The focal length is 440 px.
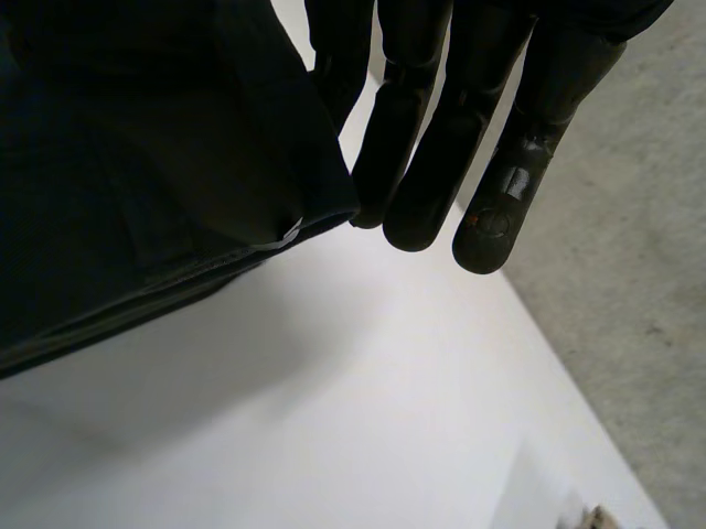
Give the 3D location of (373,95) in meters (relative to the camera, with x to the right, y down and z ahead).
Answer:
(0.031, -0.211, 0.553)

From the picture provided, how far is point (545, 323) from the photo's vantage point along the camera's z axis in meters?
0.536

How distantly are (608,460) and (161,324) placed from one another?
503 mm

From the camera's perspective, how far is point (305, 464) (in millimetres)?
185

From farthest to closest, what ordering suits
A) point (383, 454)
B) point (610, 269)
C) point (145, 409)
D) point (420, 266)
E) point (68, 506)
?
point (610, 269) > point (420, 266) > point (383, 454) > point (145, 409) > point (68, 506)

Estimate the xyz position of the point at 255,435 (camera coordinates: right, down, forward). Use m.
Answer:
(-0.038, 0.071, 0.175)

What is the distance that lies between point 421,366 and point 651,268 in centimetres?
33.8

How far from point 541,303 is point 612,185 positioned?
15.8 cm

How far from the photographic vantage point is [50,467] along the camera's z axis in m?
0.124

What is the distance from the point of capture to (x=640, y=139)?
1.503ft

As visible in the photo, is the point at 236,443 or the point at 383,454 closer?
the point at 236,443

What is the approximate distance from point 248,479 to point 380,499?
0.239ft

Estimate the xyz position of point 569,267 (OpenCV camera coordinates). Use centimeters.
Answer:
(26.2, 0.8, 51.3)

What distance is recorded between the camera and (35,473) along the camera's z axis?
0.396 ft

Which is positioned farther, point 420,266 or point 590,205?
point 590,205

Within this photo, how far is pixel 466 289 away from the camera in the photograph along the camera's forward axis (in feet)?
1.402

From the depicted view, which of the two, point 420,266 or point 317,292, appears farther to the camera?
point 420,266

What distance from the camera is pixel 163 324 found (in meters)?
0.173

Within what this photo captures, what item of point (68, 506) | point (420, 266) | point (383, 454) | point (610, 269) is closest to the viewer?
point (68, 506)

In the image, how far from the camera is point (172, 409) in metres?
0.157

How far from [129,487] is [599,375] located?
1.739ft

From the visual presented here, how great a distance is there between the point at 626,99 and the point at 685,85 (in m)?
0.050

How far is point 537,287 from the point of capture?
0.535 m
